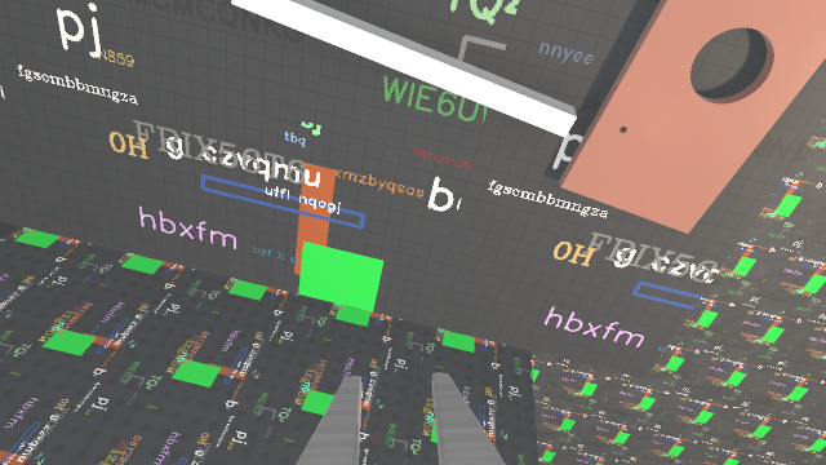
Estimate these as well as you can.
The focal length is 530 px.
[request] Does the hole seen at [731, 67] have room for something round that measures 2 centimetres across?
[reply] yep
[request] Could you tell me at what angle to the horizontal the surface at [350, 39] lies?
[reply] 0 deg
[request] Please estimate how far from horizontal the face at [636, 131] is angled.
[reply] 0 deg
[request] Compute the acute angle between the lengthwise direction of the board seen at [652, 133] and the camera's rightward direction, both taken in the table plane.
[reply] 72 deg
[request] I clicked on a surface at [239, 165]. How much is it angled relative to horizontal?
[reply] 0 deg
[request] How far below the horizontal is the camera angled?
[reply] 56 deg
